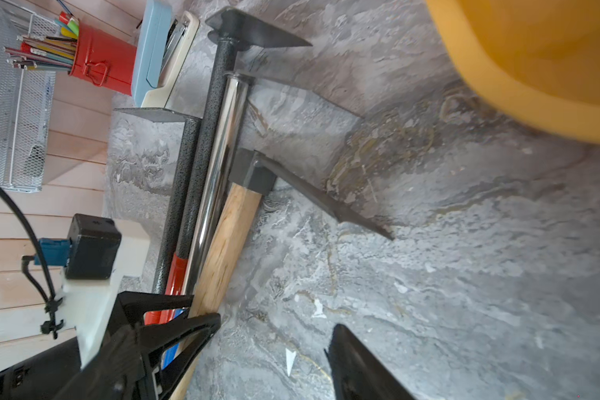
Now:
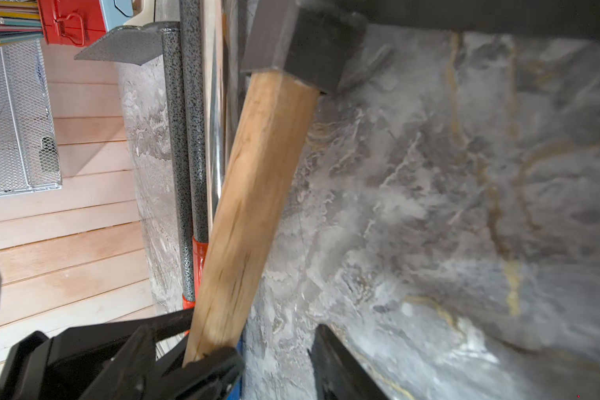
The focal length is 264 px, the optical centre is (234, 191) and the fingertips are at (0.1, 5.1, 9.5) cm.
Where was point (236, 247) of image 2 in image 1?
[222, 261]
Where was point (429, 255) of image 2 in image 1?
[307, 271]
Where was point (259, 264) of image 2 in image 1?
[231, 272]
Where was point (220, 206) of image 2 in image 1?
[214, 240]
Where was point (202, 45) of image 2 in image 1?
[214, 139]
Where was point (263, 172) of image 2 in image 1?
[236, 227]
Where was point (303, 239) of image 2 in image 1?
[252, 261]
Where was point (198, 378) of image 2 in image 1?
[198, 324]
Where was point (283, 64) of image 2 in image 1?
[247, 186]
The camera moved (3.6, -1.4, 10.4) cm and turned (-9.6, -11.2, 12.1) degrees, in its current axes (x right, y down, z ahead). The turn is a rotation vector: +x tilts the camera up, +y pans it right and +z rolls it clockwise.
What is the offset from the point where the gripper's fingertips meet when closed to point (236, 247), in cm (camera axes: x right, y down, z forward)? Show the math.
Match in image 1: (222, 261)
Lens distortion: small
Without the rotation = (222, 261) rotated by (9.6, 11.2, -12.1) degrees = (283, 212)
Disparity in x = 283 - 236 = 47 px
Pixels from centre = 283 - 234 = 49 px
Depth = (focal length * move right - pixels from centre * move ahead) / disparity = (264 * 3.6 - 49 * 10.4) / 47 = (950.4 - 509.6) / 47 = 440.8 / 47 = 9.4 cm
Right of the camera = (x - centre x) * depth / focal length = (236 - 234) * 9.4 / 264 = 0.1 cm
Down from the camera = (y - centre y) * depth / focal length = (247 - 191) * 9.4 / 264 = 2.0 cm
From the fingertips = (right, down, depth) - fingertips = (0.1, 2.0, 9.4) - (0.1, 5.1, 9.5) = (0.0, -3.1, -0.1) cm
Between the fingers? no
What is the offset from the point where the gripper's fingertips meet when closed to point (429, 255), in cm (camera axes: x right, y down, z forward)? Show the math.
Match in image 1: (307, 271)
Lens distortion: small
Without the rotation = (307, 271) rotated by (9.6, 11.2, -12.1) degrees = (375, 206)
Disparity in x = 375 - 429 = -54 px
Pixels from centre = 375 - 234 = 141 px
Depth = (focal length * move right - pixels from centre * move ahead) / disparity = (264 * 3.6 - 141 * 10.4) / (-54) = (950.4 - 1466.4) / (-54) = -516 / (-54) = 9.6 cm
Right of the camera: about 7.2 cm
Down from the camera: about 2.2 cm
From the fingertips = (right, down, depth) - fingertips = (7.2, 2.2, 9.6) - (0.1, 5.1, 9.5) = (7.1, -2.9, 0.1) cm
Between the fingers? no
